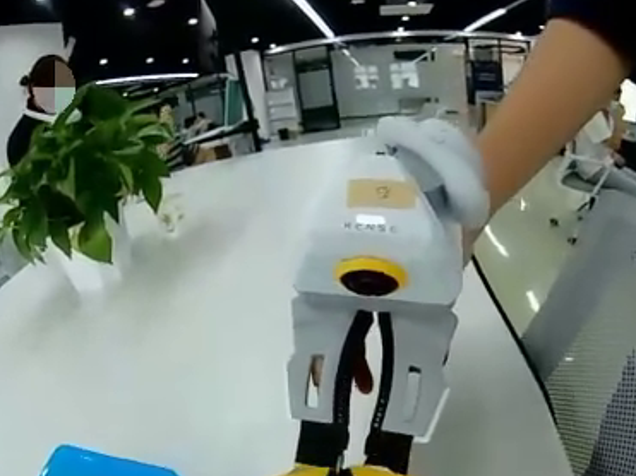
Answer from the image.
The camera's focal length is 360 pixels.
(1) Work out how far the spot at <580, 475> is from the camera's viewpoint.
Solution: Roughly 0.171 metres.
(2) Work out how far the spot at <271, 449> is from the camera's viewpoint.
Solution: Roughly 0.227 metres.
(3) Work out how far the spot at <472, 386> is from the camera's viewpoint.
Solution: Roughly 0.249 metres.
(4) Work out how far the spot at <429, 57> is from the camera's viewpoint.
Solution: Roughly 5.126 metres.
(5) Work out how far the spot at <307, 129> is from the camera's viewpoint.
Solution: Roughly 5.721 metres.
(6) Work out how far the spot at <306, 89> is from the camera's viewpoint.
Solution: Roughly 5.489 metres.
